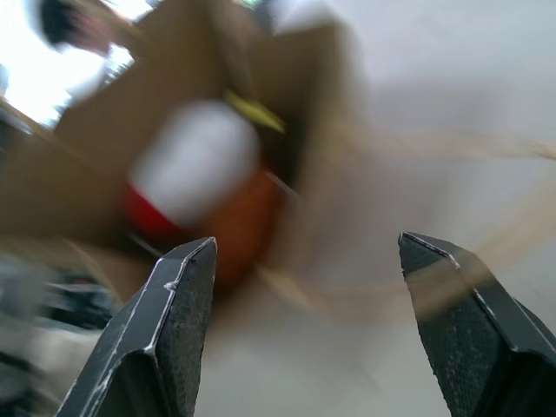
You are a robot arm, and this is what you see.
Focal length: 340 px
From where the picture was taken, the point at column 102, row 344 is about 61 millimetres away.
The image puts the point at column 154, row 381 at a depth of 60 millimetres.
The range from the camera to the point at column 447, row 263 is 76 millimetres.
The point at column 189, row 243 sits 90 millimetres from the camera.
The camera sees the point at column 493, row 324 at a depth of 62 millimetres.
From the lens, the point at column 507, row 377 is about 59 millimetres away.
The camera depth at the point at column 517, row 308 is 63 millimetres.
